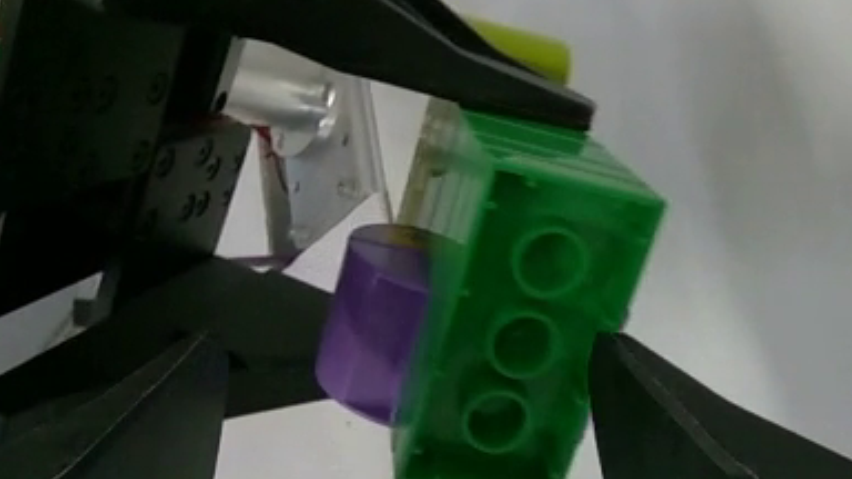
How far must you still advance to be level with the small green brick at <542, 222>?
17 millimetres

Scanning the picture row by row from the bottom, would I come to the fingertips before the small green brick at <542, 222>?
yes

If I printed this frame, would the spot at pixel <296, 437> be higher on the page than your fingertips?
no

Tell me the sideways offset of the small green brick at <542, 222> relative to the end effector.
23 millimetres right

